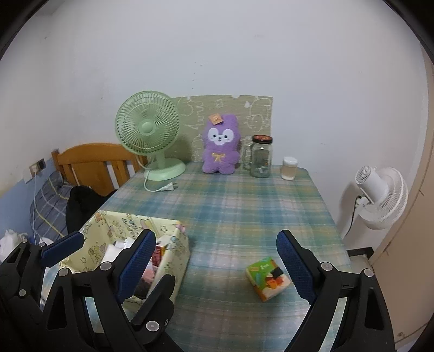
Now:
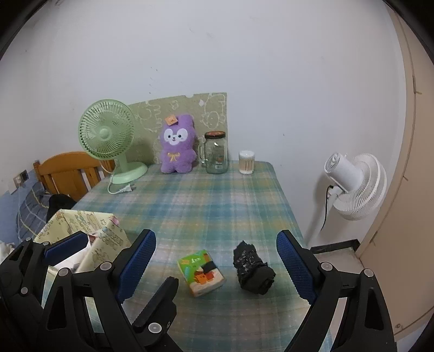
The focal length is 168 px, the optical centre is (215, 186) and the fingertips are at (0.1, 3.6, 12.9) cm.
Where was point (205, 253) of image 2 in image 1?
[271, 259]
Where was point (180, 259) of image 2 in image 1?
[249, 266]
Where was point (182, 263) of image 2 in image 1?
[251, 270]
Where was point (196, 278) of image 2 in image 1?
[267, 284]
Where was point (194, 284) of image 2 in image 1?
[266, 289]
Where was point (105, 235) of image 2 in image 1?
[175, 245]
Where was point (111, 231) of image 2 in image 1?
[179, 240]
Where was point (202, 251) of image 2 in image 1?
[268, 257]
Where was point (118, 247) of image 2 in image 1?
[182, 255]
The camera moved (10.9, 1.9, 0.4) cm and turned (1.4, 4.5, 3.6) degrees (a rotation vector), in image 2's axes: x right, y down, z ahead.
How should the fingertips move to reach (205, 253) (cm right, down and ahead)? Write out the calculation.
In image 1: (271, 259)
Lens distortion: too large to triangulate
Depth by eye ≈ 27.6 cm
Right of the camera ≈ -1.8 cm
Down from the camera ≈ 11.8 cm
Offset = (right, down, depth) - fingertips = (-1.8, 11.8, 27.6) - (0.1, 3.6, 12.9) = (-1.9, 8.2, 14.7) cm
Would closing now pinch that exact spot? no
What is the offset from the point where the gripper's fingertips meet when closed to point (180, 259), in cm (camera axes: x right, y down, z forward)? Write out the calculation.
In image 1: (249, 266)
Lens distortion: too large to triangulate
Depth by eye ≈ 26.7 cm
Right of the camera ≈ -6.0 cm
Down from the camera ≈ 12.7 cm
Offset = (right, down, depth) - fingertips = (-6.0, 12.7, 26.7) - (0.1, 3.6, 12.9) = (-6.1, 9.1, 13.8) cm
Would closing now pinch that exact spot? no
